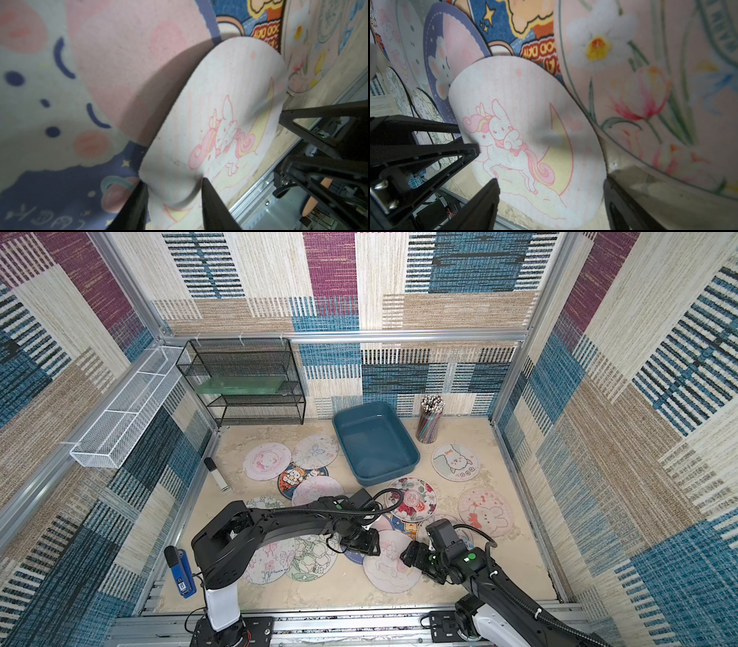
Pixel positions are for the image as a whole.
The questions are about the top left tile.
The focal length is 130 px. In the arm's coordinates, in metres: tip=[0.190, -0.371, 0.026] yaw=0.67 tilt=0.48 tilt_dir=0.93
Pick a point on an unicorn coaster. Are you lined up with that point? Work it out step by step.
Unicorn coaster: pixel (229, 103)
Going straight down, the gripper lands at: (180, 185)
Error right in the image ≈ 0.041 m
Error up in the image ≈ 0.053 m
Image right, in the arm's axes = (cos(yaw), sin(yaw)) = (cos(0.67), sin(0.67)) = (0.784, 0.621)
Image up, in the arm's axes = (-sin(yaw), cos(yaw)) = (-0.621, 0.784)
Move = error right · image right + error up · image up = 0.041 · (0.784, 0.621) + 0.053 · (-0.621, 0.784) = (-0.001, 0.067) m
New position = tip + move = (0.190, -0.371) + (-0.001, 0.067) = (0.189, -0.304) m
Length of the move = √((-0.001)² + 0.067²) = 0.067 m
Lined up (within 0.02 m)? 0.067 ≥ 0.02, so no
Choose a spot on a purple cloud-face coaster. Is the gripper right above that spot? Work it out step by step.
Purple cloud-face coaster: pixel (59, 179)
Going straight down, the gripper lands at: (180, 185)
Error right in the image ≈ -0.066 m
Error up in the image ≈ 0.027 m
Image right, in the arm's axes = (cos(yaw), sin(yaw)) = (cos(0.67), sin(0.67)) = (0.784, 0.621)
Image up, in the arm's axes = (-sin(yaw), cos(yaw)) = (-0.621, 0.784)
Move = error right · image right + error up · image up = -0.066 · (0.784, 0.621) + 0.027 · (-0.621, 0.784) = (-0.069, -0.020) m
New position = tip + move = (0.190, -0.371) + (-0.069, -0.020) = (0.121, -0.391) m
Length of the move = √((-0.069)² + (-0.020)²) = 0.072 m
Lined up (within 0.02 m)? 0.072 ≥ 0.02, so no
